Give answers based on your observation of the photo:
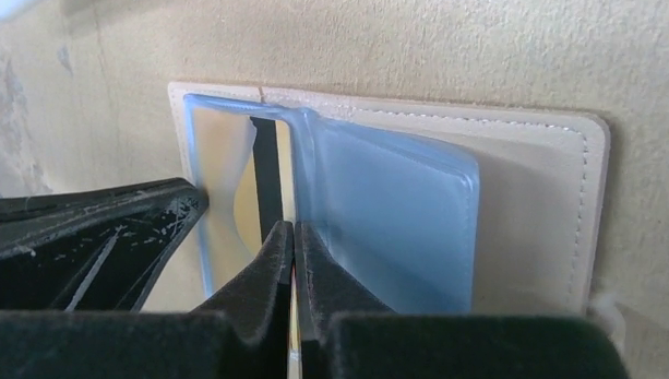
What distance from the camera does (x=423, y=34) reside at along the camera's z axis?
0.114 metres

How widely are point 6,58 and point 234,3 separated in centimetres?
27.2

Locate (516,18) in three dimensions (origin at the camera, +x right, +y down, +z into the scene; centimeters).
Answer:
(3.7, -3.5, 10.0)

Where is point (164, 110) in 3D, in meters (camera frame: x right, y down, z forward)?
(-0.075, -0.035, 0.204)

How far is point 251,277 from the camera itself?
0.314ft

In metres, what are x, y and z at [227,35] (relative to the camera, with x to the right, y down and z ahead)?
(-0.037, -0.053, 0.160)

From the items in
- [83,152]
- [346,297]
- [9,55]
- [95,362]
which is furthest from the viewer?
[9,55]

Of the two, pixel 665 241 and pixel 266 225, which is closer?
pixel 665 241

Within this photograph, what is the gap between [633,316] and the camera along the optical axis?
0.349ft

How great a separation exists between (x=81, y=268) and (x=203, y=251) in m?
0.062

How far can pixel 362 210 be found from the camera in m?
0.140

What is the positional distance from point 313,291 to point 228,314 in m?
0.018

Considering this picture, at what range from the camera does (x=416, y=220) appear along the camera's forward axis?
0.129 meters

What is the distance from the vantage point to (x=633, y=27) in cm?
8.8

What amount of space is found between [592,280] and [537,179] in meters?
0.025

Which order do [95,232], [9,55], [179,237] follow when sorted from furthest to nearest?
[9,55]
[179,237]
[95,232]

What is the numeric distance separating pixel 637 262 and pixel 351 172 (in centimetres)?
7.1

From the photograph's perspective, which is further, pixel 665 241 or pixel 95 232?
pixel 95 232

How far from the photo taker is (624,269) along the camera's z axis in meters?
0.104

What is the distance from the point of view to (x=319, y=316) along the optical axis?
0.254 ft

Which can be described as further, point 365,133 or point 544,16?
point 365,133

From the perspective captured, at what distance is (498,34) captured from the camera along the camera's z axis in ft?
0.339
